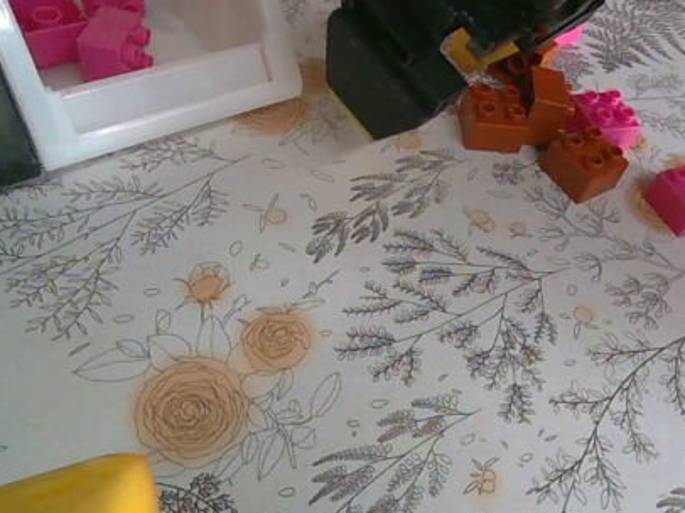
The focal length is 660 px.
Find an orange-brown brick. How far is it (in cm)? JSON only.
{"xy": [584, 164], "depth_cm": 33.8}
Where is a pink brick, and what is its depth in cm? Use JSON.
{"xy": [51, 19], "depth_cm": 32.6}
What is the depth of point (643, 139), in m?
0.40
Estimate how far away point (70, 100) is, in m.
0.26
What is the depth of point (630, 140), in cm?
37.8
